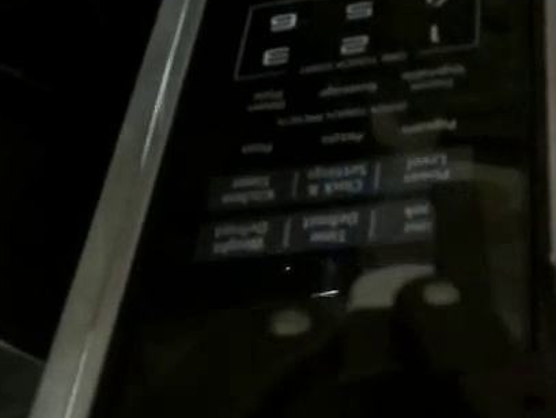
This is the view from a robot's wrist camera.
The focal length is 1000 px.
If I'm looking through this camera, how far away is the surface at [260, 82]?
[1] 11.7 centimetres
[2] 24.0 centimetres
[2]
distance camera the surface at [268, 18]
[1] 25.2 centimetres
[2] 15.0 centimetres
[1]
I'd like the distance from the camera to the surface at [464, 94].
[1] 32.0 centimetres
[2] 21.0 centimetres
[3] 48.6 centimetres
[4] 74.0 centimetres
[2]
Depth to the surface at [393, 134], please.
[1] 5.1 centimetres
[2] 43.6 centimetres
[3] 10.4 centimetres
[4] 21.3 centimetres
[4]
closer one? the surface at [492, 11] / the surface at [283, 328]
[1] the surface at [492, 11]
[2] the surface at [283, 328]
[2]
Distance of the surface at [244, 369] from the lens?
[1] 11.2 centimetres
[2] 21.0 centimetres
[1]
